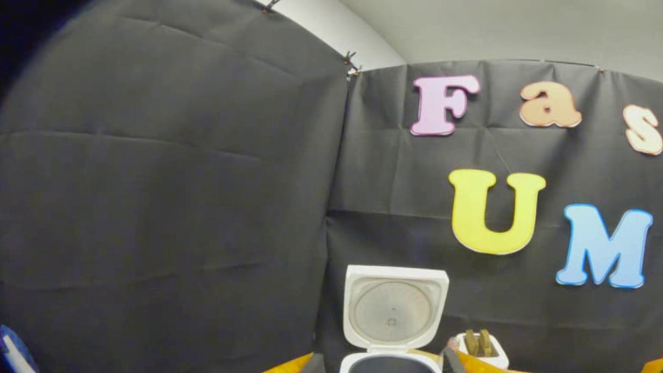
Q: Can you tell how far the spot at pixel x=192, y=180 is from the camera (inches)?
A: 30.9 in.
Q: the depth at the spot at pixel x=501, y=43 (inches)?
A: 88.0 in.
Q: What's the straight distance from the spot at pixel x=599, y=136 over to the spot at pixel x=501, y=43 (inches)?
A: 93.1 in.
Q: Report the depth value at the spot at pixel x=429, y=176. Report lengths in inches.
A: 41.1 in.
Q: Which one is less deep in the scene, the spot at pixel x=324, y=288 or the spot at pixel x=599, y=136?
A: The spot at pixel x=599, y=136.
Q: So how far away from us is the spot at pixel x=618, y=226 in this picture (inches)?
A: 21.7 in.
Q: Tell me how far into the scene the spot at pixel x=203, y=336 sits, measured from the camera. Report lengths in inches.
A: 27.8 in.
